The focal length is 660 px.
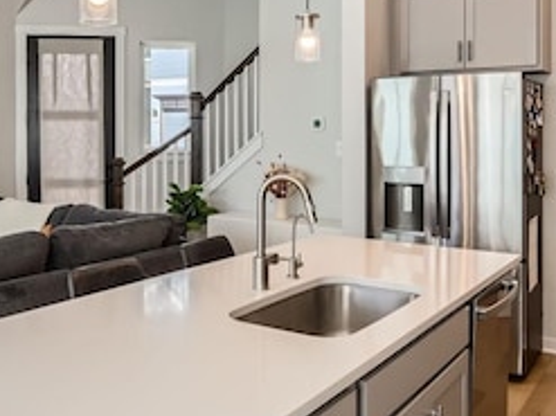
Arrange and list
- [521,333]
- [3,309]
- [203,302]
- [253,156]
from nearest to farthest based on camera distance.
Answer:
[203,302], [3,309], [521,333], [253,156]

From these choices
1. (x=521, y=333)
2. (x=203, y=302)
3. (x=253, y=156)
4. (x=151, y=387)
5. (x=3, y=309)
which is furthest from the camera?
(x=253, y=156)

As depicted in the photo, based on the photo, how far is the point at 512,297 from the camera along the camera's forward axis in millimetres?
3001

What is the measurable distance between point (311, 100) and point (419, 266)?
308 cm

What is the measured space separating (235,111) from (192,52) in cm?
146

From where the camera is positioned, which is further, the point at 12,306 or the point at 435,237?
the point at 435,237

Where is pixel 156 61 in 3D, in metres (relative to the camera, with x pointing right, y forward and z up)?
(-1.48, 7.71, 1.78)

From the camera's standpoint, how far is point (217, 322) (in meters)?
1.95

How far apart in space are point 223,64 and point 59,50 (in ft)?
6.54

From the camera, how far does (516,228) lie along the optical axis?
407 centimetres

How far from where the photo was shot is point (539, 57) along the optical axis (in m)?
4.17

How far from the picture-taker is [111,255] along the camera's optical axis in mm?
3391

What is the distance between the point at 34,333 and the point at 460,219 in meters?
2.96

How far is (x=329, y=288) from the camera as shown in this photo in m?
2.56

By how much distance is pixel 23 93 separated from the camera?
22.4 feet

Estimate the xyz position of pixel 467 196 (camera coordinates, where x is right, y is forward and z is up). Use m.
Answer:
(1.13, 4.15, 0.09)

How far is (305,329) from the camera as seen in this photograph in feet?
8.22

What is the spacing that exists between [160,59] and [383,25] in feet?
12.6

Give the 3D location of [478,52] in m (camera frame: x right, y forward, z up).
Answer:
(1.29, 4.35, 1.03)

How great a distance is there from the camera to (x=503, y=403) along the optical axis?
9.62 feet

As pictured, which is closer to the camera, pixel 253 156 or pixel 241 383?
pixel 241 383

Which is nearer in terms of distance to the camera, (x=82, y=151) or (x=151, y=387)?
(x=151, y=387)

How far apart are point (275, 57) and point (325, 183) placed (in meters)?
1.18
